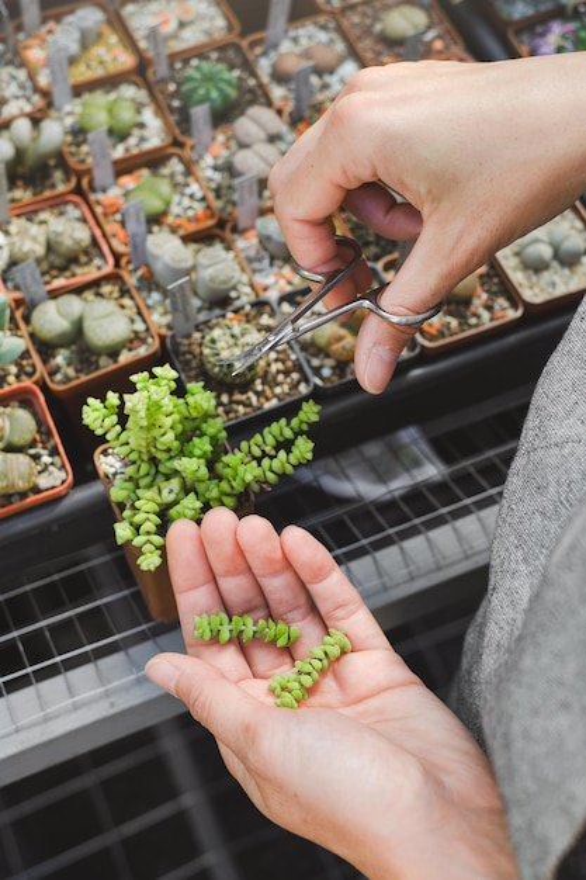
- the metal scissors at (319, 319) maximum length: 9.0 centimeters
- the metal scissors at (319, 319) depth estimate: 60.0 centimeters
